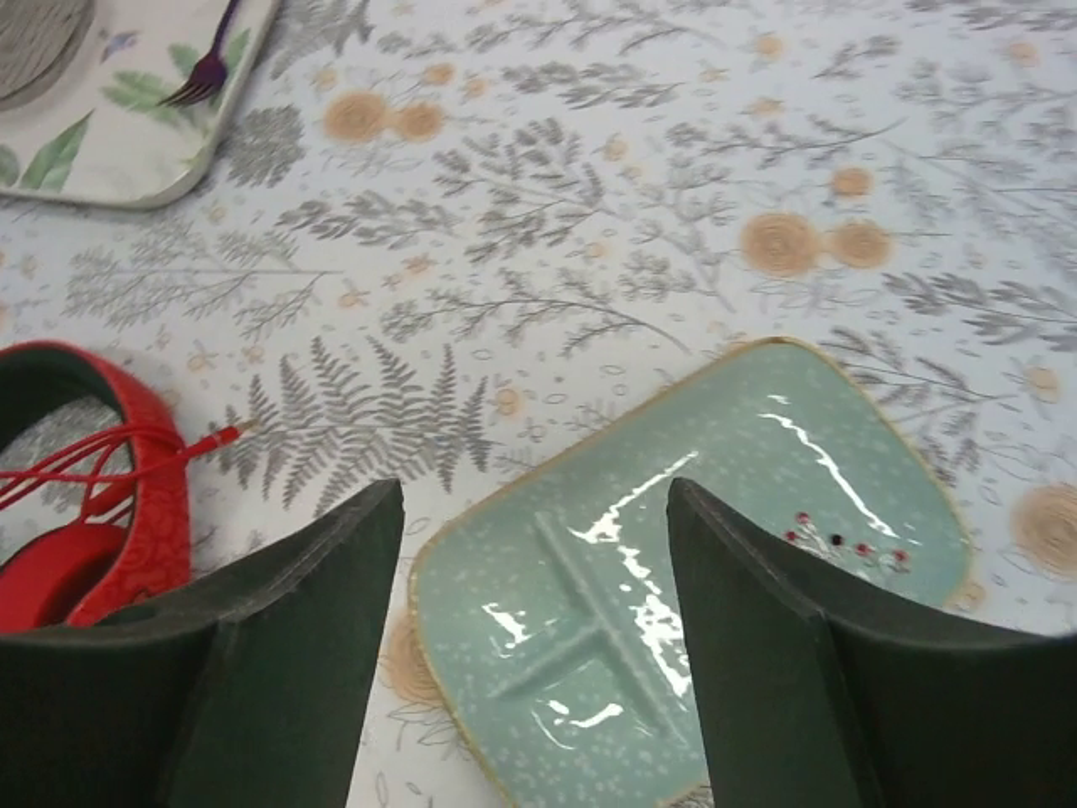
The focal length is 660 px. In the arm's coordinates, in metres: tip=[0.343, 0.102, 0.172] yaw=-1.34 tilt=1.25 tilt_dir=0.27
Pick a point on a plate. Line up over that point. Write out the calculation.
Plate: at (544, 598)
Going straight down, the gripper lands at: (573, 581)
Error right in the picture ≈ -0.013 m
Error up in the picture ≈ -0.007 m
Picture right, in the arm's axes = (cos(yaw), sin(yaw)) = (cos(-1.34), sin(-1.34)) = (0.229, -0.973)
Picture up, in the arm's axes = (-sin(yaw), cos(yaw)) = (0.973, 0.229)
Move = error right × picture right + error up × picture up = -0.013 × (0.229, -0.973) + (-0.007) × (0.973, 0.229) = (-0.010, 0.011) m
Goal = tip + move = (0.343, 0.102) + (-0.010, 0.011) = (0.333, 0.113) m
Length of the move = √((-0.010)² + 0.011²) = 0.015 m
Lined up already (within 0.02 m)? 0.015 < 0.02, so yes
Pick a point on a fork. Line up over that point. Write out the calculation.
Fork: at (207, 76)
Going straight down, the gripper lands at: (573, 581)
Error right in the picture ≈ -0.229 m
Error up in the picture ≈ 0.315 m
Picture right, in the arm's axes = (cos(yaw), sin(yaw)) = (cos(-1.34), sin(-1.34)) = (0.229, -0.973)
Picture up, in the arm's axes = (-sin(yaw), cos(yaw)) = (0.973, 0.229)
Move = error right × picture right + error up × picture up = -0.229 × (0.229, -0.973) + 0.315 × (0.973, 0.229) = (0.254, 0.295) m
Goal = tip + move = (0.343, 0.102) + (0.254, 0.295) = (0.597, 0.397) m
Length of the move = √(0.254² + 0.295²) = 0.389 m
Lined up already (within 0.02 m)? 0.389 ≥ 0.02, so no
